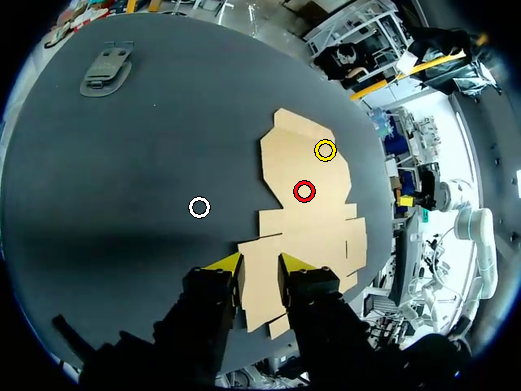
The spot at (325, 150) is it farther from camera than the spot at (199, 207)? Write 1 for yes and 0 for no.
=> 1
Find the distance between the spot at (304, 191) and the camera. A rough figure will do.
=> 291 mm
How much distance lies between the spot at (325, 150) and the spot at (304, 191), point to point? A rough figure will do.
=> 124 mm
